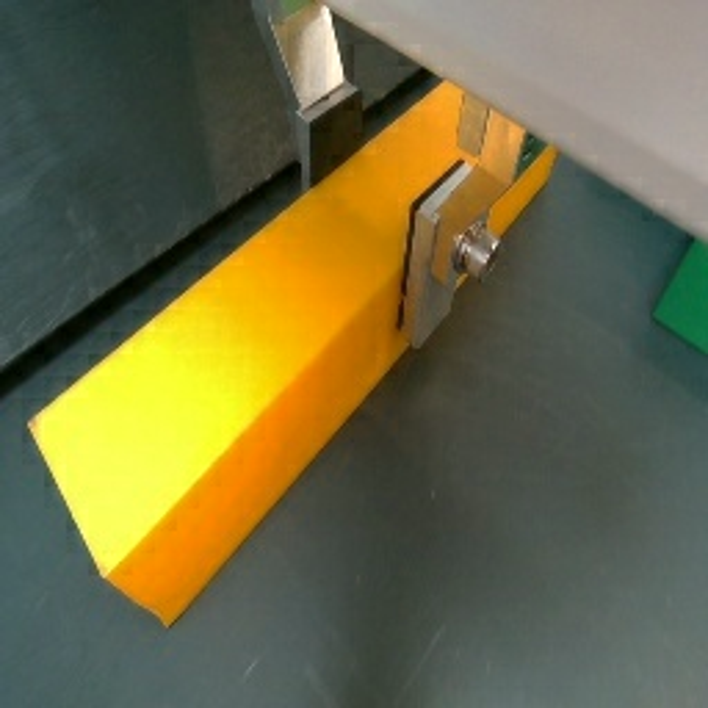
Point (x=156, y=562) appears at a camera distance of 4 in.
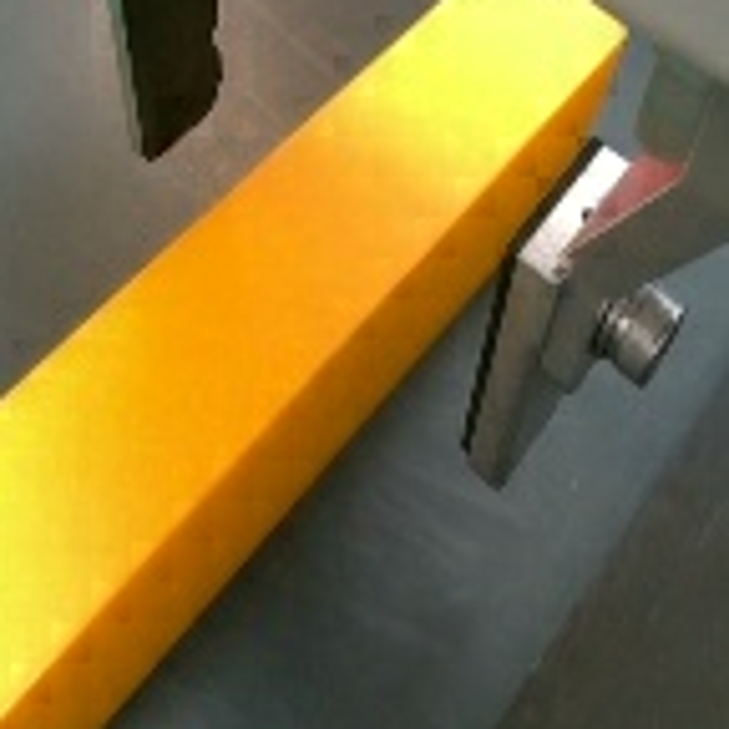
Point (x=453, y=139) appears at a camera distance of 7 in.
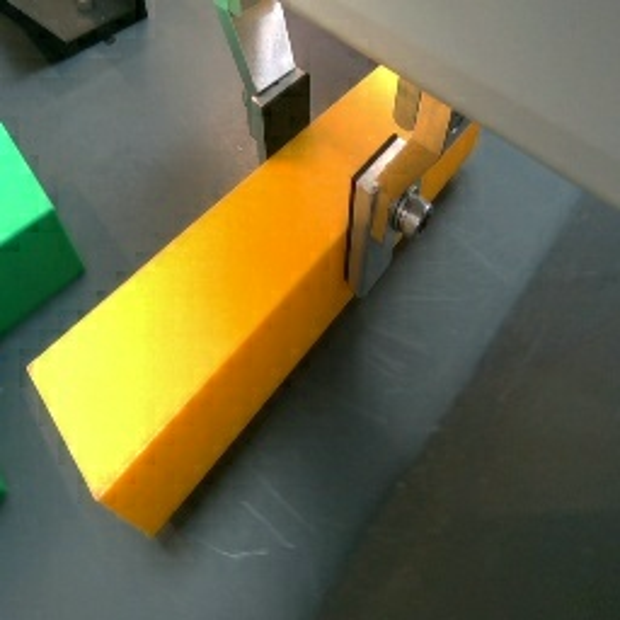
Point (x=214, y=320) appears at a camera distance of 4 in.
